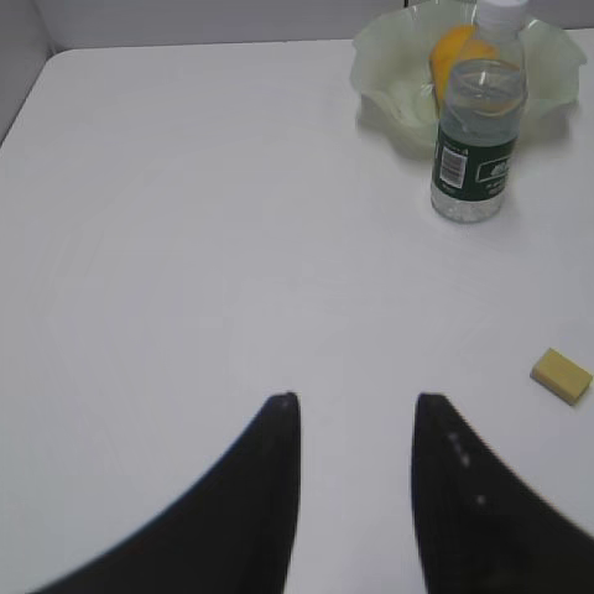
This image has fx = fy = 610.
Compared with panning left, does panning the camera right carry less or more chance of the eraser blocking the middle of the view?

more

Suppose a robot must pull the eraser, not push it, so it lines up with the image centre. Which side of the eraser should the gripper hold, right or left?

left

